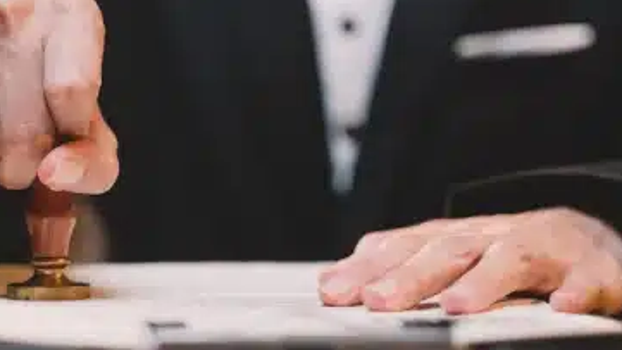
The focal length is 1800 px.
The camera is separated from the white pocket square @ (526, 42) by 49 in.
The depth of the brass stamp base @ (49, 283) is 31 in.
